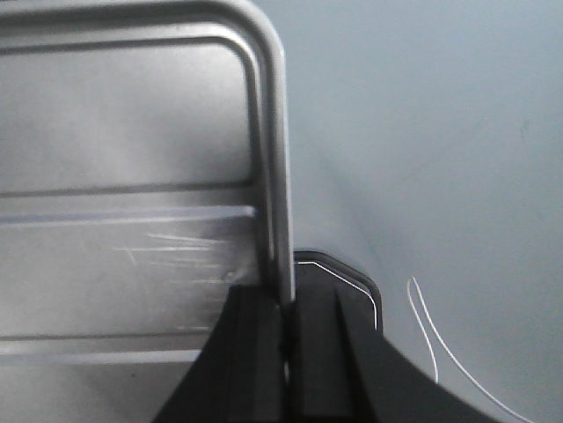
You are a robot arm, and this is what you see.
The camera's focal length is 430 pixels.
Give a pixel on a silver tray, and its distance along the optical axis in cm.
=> (124, 176), 11.6 cm
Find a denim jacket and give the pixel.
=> No denim jacket visible.
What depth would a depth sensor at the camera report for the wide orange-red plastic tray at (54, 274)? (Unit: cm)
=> No wide orange-red plastic tray in view.
